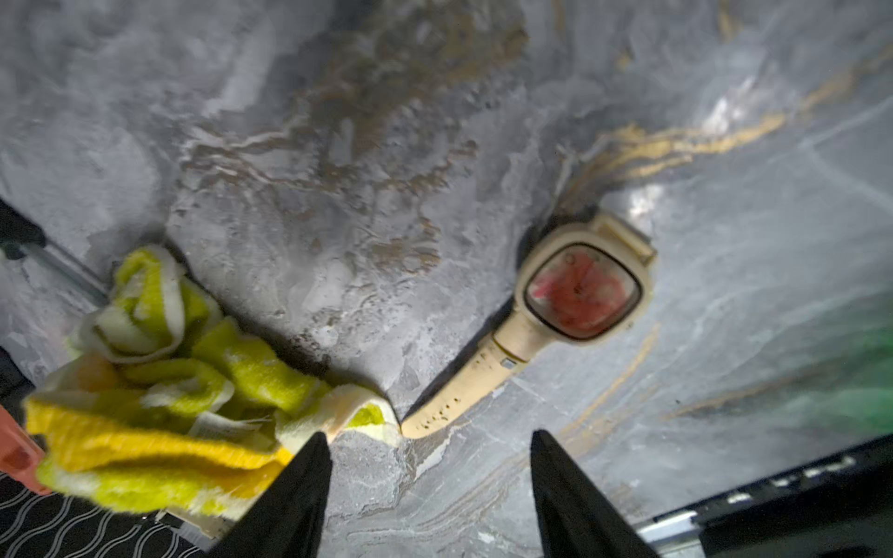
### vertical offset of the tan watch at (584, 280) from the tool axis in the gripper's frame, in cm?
4.5 cm up

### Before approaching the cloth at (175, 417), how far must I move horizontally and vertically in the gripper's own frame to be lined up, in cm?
11.5 cm left, 2.7 cm down

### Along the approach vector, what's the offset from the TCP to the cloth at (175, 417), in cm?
3.3 cm

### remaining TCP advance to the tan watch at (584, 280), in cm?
2.0 cm

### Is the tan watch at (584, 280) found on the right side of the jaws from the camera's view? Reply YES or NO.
YES

